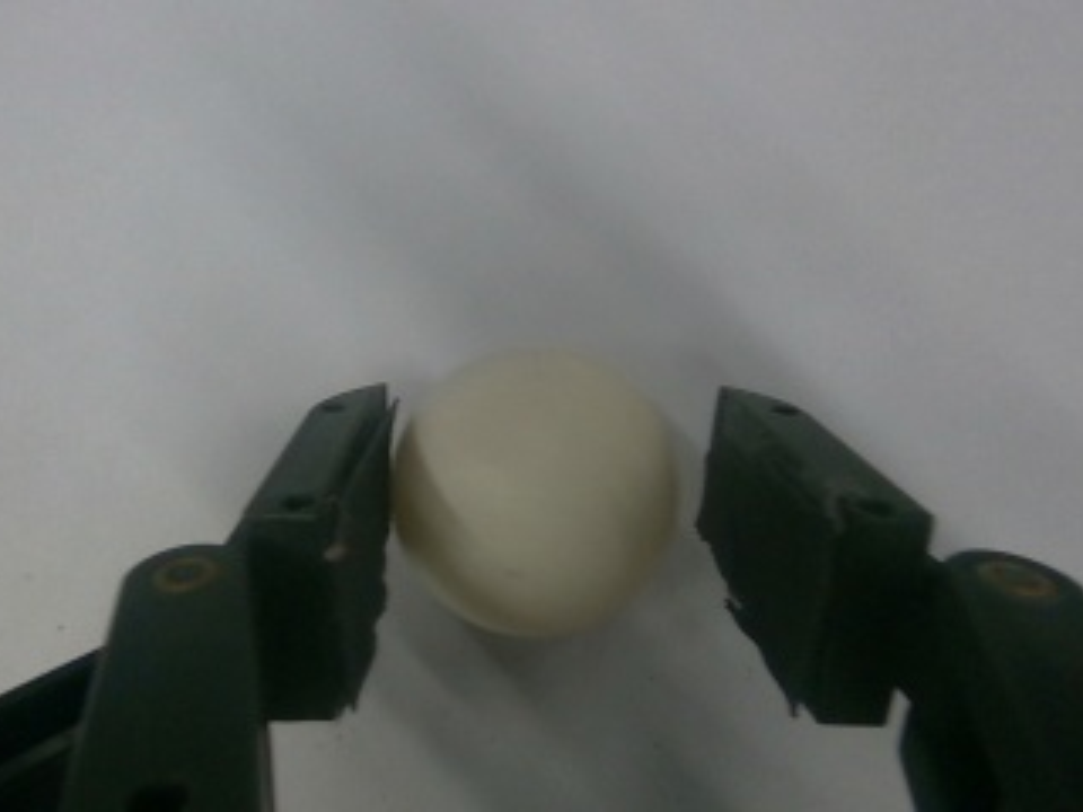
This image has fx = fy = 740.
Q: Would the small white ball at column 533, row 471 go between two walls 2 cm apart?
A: No
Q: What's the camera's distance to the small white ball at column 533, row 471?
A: Approximately 7.6 cm.
